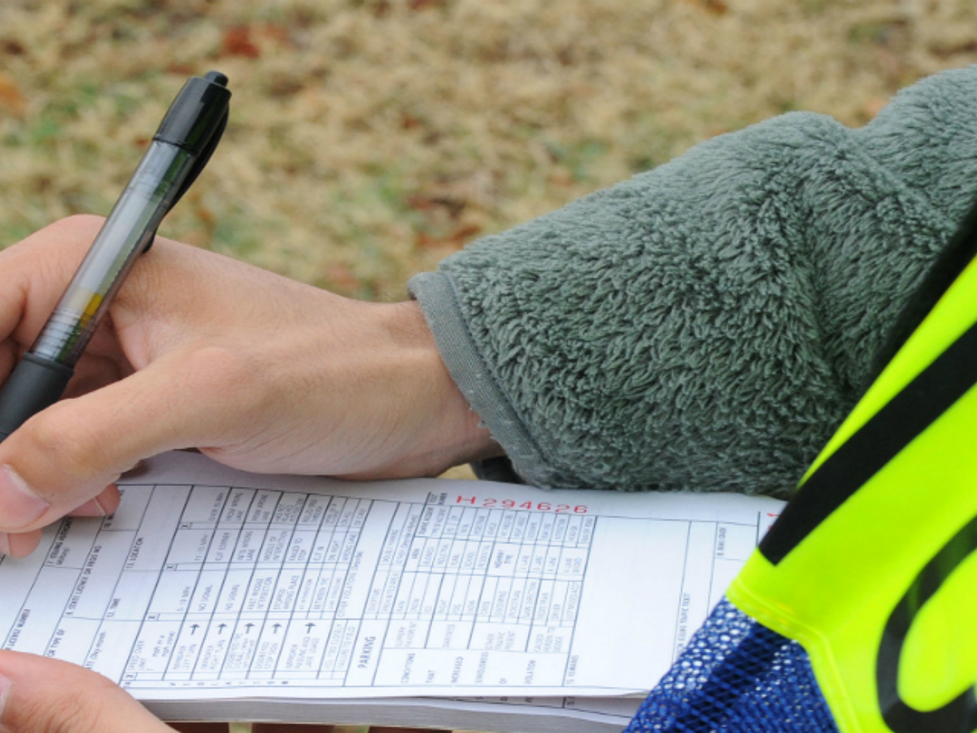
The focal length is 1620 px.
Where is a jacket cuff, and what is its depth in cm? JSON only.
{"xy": [477, 379], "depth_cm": 39.4}
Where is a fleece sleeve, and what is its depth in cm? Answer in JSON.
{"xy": [722, 287], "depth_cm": 37.2}
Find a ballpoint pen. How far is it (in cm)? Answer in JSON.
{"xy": [92, 286], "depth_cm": 39.0}
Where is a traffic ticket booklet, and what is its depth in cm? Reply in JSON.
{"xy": [223, 578], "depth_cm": 37.5}
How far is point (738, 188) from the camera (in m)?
0.372
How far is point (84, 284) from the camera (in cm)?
39.0
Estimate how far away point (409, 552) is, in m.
0.380
